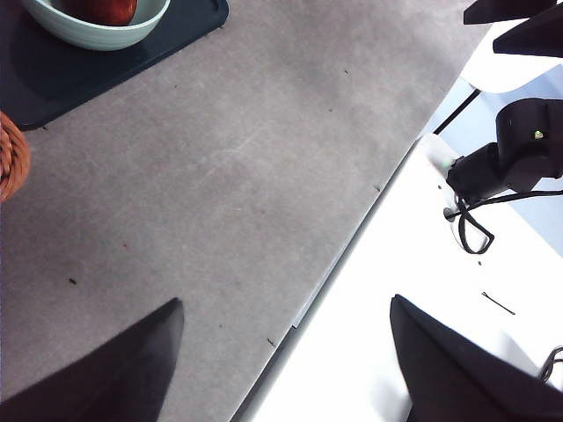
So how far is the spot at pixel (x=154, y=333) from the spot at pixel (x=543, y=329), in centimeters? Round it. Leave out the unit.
57
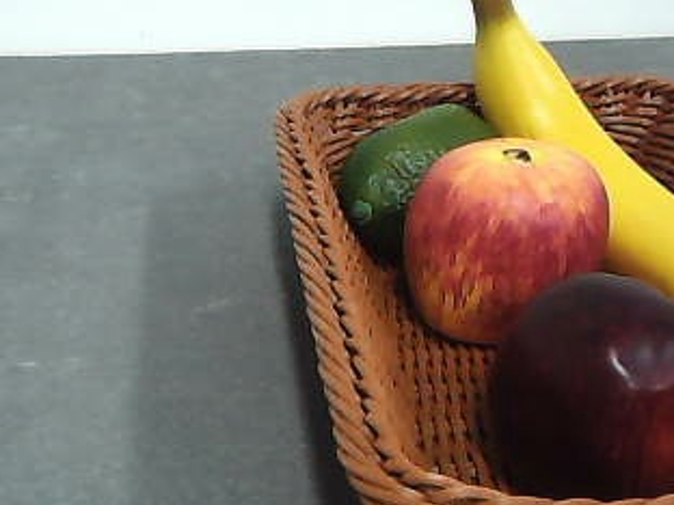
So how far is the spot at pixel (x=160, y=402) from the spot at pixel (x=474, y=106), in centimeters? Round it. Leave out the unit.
20
